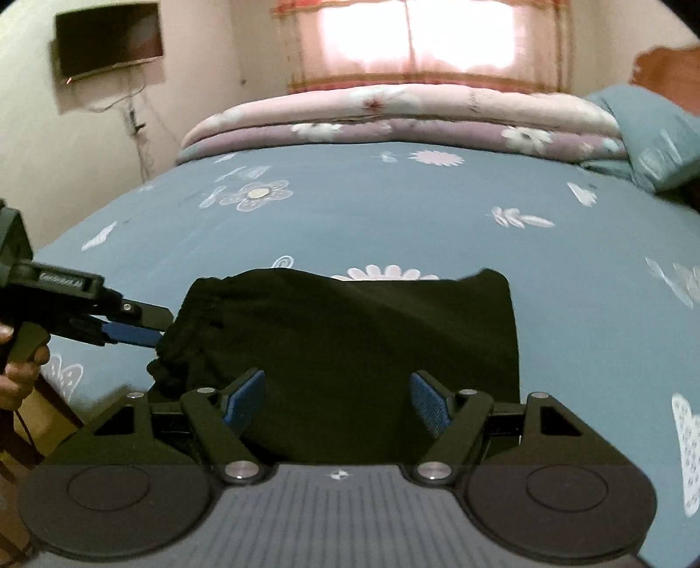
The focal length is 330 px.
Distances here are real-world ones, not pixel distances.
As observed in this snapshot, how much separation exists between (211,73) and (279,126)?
1403 millimetres

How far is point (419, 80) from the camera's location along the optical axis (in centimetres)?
193.7

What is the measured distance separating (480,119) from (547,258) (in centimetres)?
68.9

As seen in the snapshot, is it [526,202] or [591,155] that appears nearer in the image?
[526,202]

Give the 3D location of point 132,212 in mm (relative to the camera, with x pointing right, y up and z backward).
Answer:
(-627, 266, -796)

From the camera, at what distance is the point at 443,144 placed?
0.93 metres

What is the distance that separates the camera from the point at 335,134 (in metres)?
1.02

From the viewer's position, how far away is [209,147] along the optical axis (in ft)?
3.93

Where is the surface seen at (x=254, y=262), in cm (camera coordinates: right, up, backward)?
(-13.1, 5.9, -46.8)

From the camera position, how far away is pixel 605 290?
0.33 meters

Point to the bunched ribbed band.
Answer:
(197, 315)

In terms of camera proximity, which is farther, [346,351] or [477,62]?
[477,62]

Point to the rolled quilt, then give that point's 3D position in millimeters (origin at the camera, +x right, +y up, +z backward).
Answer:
(394, 114), at (170, 620, -937)

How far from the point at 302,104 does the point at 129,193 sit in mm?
743

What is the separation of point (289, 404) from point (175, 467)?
0.15 meters

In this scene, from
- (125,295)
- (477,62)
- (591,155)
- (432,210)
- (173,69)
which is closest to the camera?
(125,295)

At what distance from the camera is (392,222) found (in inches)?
20.68

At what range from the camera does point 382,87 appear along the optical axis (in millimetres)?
925

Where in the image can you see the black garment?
(350, 345)

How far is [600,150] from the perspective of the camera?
0.70m

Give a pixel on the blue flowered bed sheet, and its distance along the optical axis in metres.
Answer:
(394, 210), 0.559 metres
